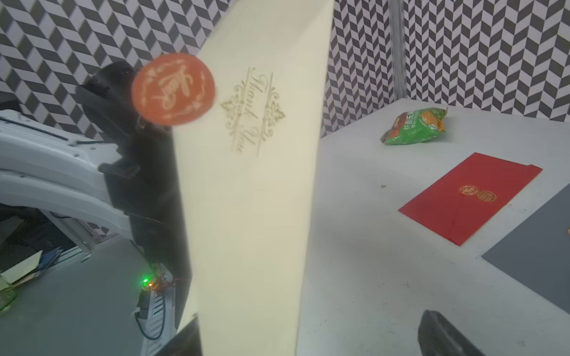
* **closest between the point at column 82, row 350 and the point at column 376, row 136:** point at column 82, row 350
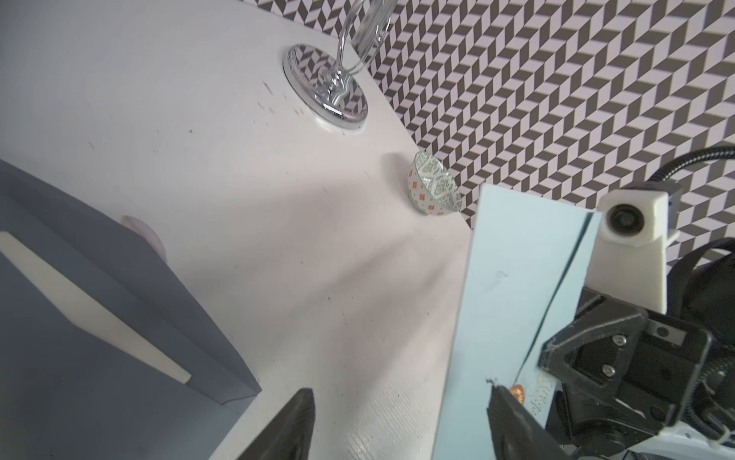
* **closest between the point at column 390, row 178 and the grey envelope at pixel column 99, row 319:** grey envelope at pixel column 99, row 319
